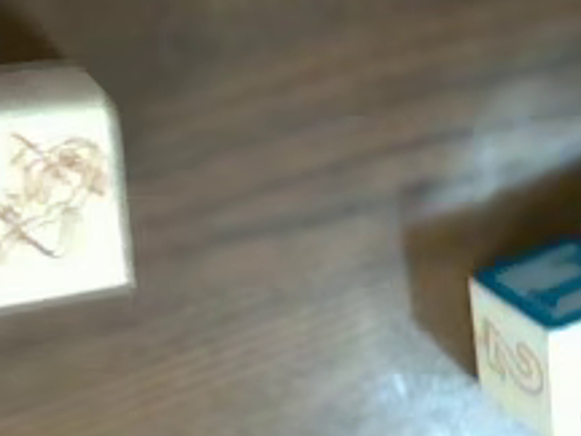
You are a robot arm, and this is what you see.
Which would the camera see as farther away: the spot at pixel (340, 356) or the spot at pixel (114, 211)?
spot at pixel (340, 356)
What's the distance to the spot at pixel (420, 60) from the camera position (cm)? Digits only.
19
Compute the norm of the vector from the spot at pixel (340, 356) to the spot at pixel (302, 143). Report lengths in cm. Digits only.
5
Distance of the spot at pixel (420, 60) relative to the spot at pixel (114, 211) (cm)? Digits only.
8
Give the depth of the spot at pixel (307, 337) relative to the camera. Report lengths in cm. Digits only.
19
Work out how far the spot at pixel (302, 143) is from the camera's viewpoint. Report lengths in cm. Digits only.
18
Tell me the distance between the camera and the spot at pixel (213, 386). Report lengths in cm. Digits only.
19
